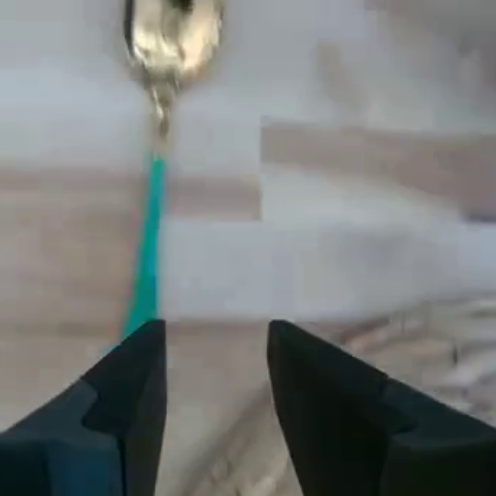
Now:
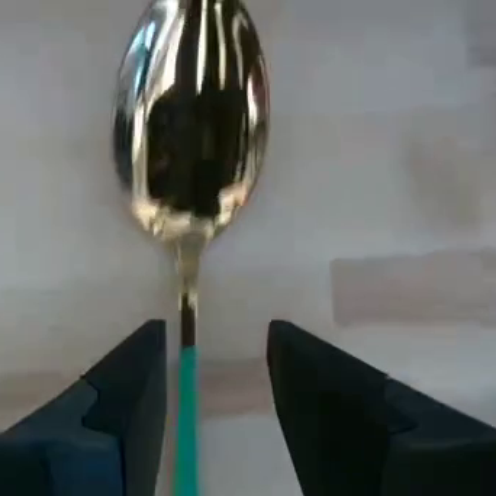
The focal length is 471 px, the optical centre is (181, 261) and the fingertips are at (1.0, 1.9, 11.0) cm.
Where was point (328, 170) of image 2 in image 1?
[264, 58]
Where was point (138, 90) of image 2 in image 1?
out of view
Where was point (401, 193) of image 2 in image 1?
[311, 81]
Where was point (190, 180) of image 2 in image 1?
[174, 23]
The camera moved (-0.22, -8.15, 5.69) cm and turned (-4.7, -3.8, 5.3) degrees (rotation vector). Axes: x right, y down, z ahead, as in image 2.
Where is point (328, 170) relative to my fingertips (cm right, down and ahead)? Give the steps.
Match in image 1: (264, 58)
Lens distortion: small
Corrected for the turn = (264, 58) rotated by (4.7, 3.8, -5.3) degrees = (279, -1)
Disparity in y = -1 - 170 = -171 px
Pixels from centre = -1 - 261 = -262 px
Depth = (focal length * move down - pixels from centre * move ahead) / disparity = (471 * (-8.15) - (-262) * 5.69) / (-171) = (-3838.65 - (-1490.78)) / (-171) = -2347.87 / (-171) = 13.7 cm
Right of the camera = (x - centre x) * depth / focal length = (328 - 181) * 13.7 / 471 = 4.3 cm
Down from the camera = (y - centre y) * depth / focal length = (170 - 261) * 13.7 / 471 = -2.6 cm
From the fingertips = (right, down, depth) - fingertips = (4.3, -2.6, 13.7) - (1.0, 1.9, 11.0) = (3.3, -4.5, 2.7) cm
Between the fingers? no
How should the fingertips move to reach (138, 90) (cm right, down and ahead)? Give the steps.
Match in image 1: out of view, so can't triangulate
Estimated depth ≈ 11.4 cm
Right of the camera = (x - centre x) * depth / focal length = (138 - 181) * 11.4 / 471 = -1.0 cm
Down from the camera = (y - centre y) * depth / focal length = (90 - 261) * 11.4 / 471 = -4.1 cm
From the fingertips = (right, down, depth) - fingertips = (-1.0, -4.1, 11.4) - (1.0, 1.9, 11.0) = (-2.0, -6.0, 0.4) cm
Between the fingers? no
